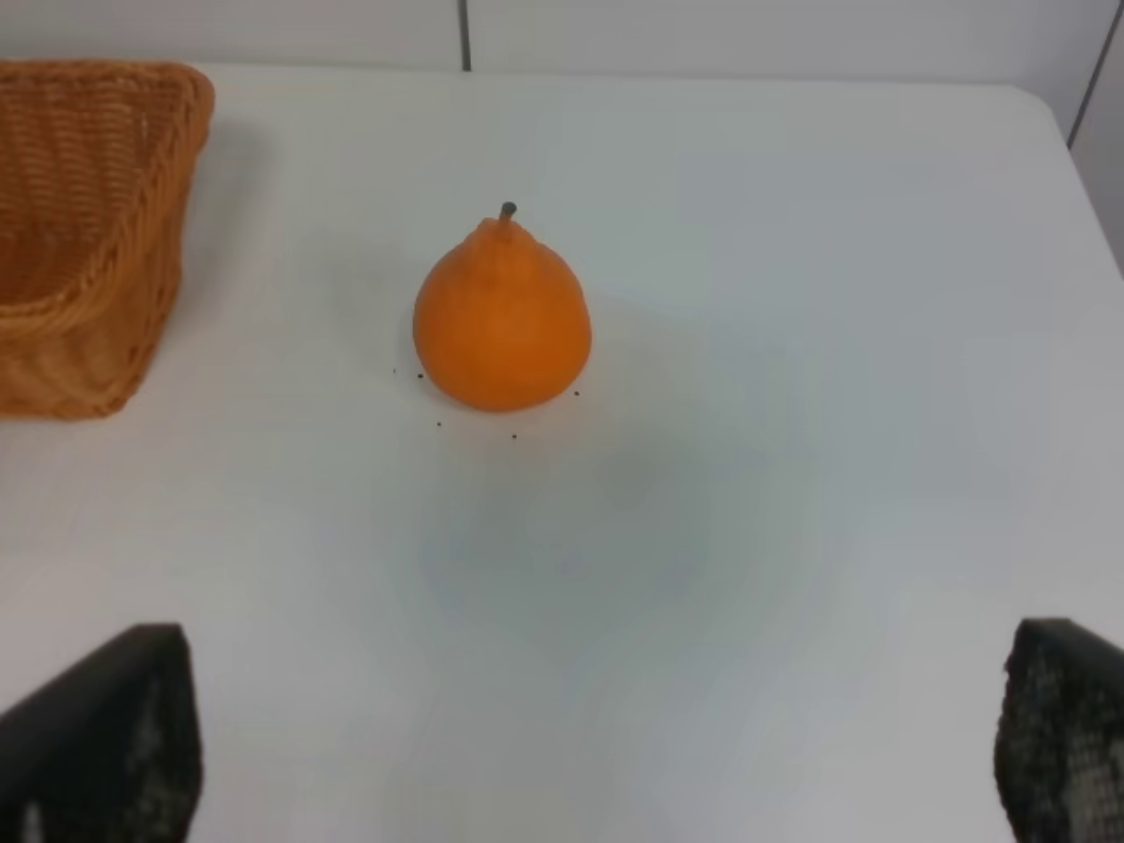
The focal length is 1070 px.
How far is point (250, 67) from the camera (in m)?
0.70
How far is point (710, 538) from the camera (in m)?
0.45
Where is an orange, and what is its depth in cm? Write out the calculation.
Position in the image: (501, 317)
Endpoints: (441, 258), (563, 392)
Apparent span = √((563 − 441)² + (392 − 258)²) = 181 px
Real span ≈ 8.2 cm
Depth = focal length × real span ÷ apparent span = 1070 × 8.2 ÷ 181 = 48.5 cm
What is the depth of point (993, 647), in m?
0.42
